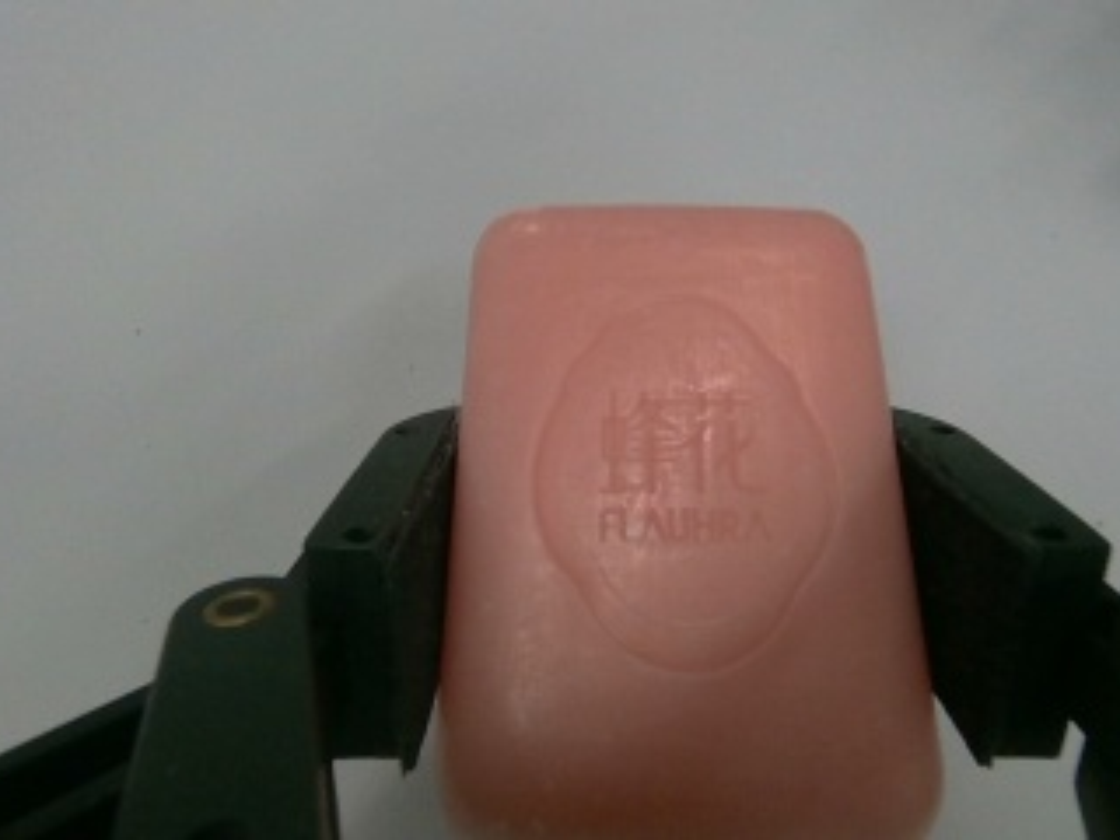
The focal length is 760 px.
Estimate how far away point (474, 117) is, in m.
0.158
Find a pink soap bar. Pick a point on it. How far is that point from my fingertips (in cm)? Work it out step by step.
Where the fingertips would meet: pixel (649, 470), depth ≈ 11.4 cm
Pink soap bar: pixel (684, 684), depth ≈ 6.9 cm
Ahead = object depth - fingertip depth = 6.9 - 11.4 = -4.5 cm
Right of the fingertips ≈ -0.1 cm
Down from the fingertips ≈ 1.7 cm
Distance = sqrt(ahead^2 + right^2 + down^2) = sqrt((-4.5)^2 + (-0.1)^2 + 1.7^2) = 4.8 cm
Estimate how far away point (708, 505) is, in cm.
7.3
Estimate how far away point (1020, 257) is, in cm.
14.9
